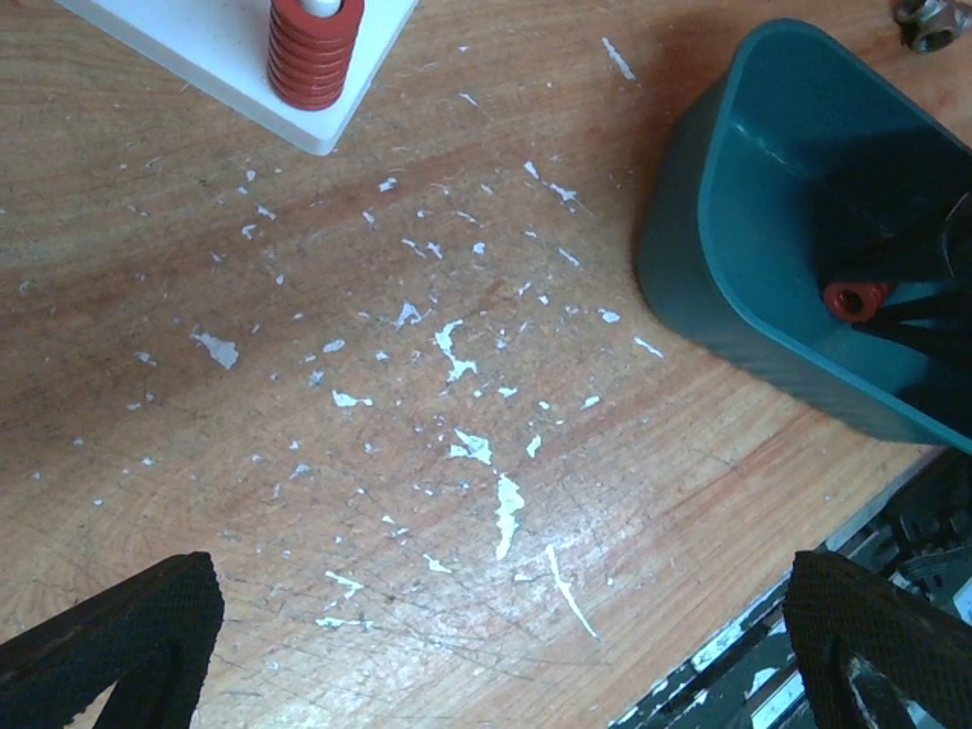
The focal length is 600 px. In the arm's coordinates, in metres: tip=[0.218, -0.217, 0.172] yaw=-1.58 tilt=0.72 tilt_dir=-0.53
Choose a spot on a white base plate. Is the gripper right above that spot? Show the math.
White base plate: pixel (210, 41)
Spot straight below the gripper: (347, 514)
Offset right in the image ≈ -0.063 m
Offset up in the image ≈ 0.180 m
Image right, in the arm's axes = (cos(yaw), sin(yaw)) = (cos(-1.58), sin(-1.58)) = (-0.009, -1.000)
Image up, in the arm's axes = (-sin(yaw), cos(yaw)) = (1.000, -0.009)
Move = offset right × image right + offset up × image up = -0.063 × (-0.009, -1.000) + 0.180 × (1.000, -0.009) = (0.181, 0.061) m
Target = tip + move = (0.218, -0.217) + (0.181, 0.061) = (0.399, -0.156) m
Distance to move = √(0.181² + 0.061²) = 0.191 m
Lined up (within 0.02 m)? 0.191 ≥ 0.02, so no
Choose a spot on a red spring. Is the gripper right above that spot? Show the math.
Red spring: pixel (312, 46)
Spot straight below the gripper: (347, 514)
Offset right in the image ≈ -0.028 m
Offset up in the image ≈ 0.158 m
Image right, in the arm's axes = (cos(yaw), sin(yaw)) = (cos(-1.58), sin(-1.58)) = (-0.009, -1.000)
Image up, in the arm's axes = (-sin(yaw), cos(yaw)) = (1.000, -0.009)
Move = offset right × image right + offset up × image up = -0.028 × (-0.009, -1.000) + 0.158 × (1.000, -0.009) = (0.158, 0.027) m
Target = tip + move = (0.218, -0.217) + (0.158, 0.027) = (0.376, -0.190) m
Distance to move = √(0.158² + 0.027²) = 0.160 m
Lined up (within 0.02 m)? 0.160 ≥ 0.02, so no
